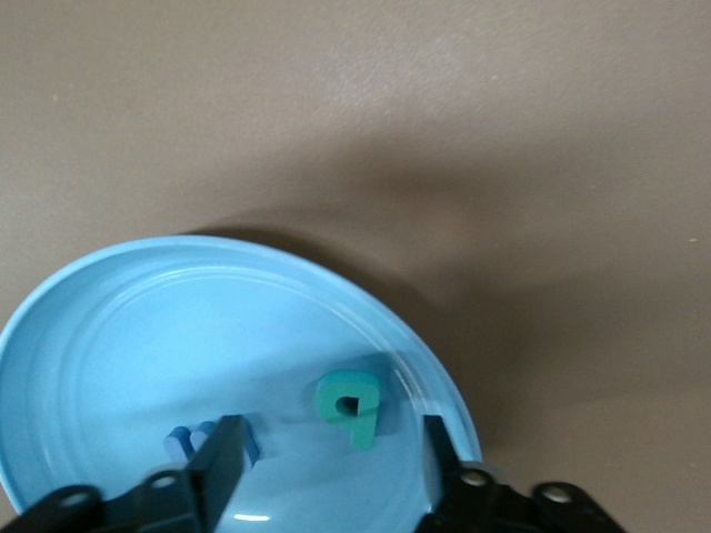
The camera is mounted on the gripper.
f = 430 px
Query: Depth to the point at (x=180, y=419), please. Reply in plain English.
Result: Relative to the camera, the point at (x=180, y=419) sits at a depth of 184 mm.
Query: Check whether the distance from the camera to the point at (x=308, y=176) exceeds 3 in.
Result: yes
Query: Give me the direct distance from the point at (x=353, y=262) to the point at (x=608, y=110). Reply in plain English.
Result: The distance from the point at (x=353, y=262) to the point at (x=608, y=110) is 97 mm.
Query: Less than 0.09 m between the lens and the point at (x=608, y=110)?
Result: no
